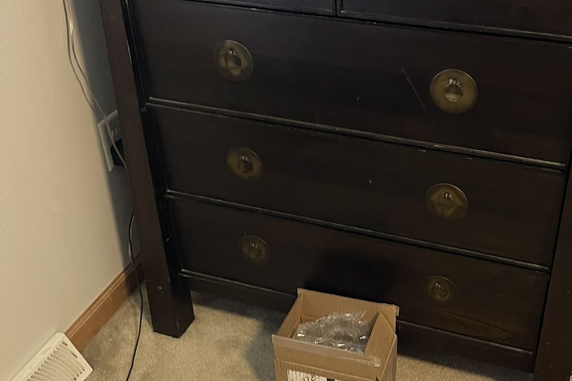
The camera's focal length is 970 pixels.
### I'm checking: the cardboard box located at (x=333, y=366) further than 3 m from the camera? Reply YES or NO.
NO

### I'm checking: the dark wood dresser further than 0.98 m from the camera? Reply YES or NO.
YES

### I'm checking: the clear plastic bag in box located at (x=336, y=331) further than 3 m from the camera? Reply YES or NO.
NO

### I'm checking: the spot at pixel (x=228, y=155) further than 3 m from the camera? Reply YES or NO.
NO

